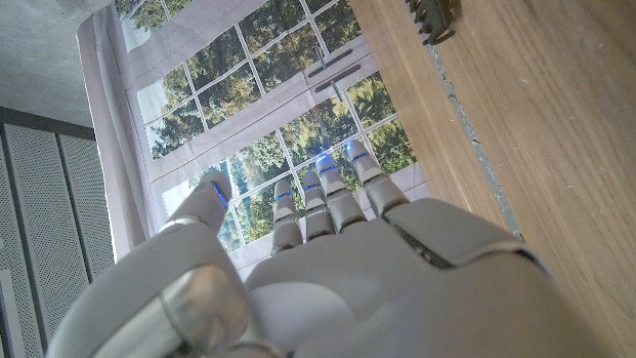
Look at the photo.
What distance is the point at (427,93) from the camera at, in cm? 35.8 cm or so.
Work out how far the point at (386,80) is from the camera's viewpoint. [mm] 534 mm.
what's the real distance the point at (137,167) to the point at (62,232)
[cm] I get 78.5 cm.
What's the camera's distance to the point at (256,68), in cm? The camera is 64.5 cm from the point at (256,68).
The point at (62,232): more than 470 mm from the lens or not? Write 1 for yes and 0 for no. 1
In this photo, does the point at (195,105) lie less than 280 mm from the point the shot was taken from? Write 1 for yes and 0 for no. 0
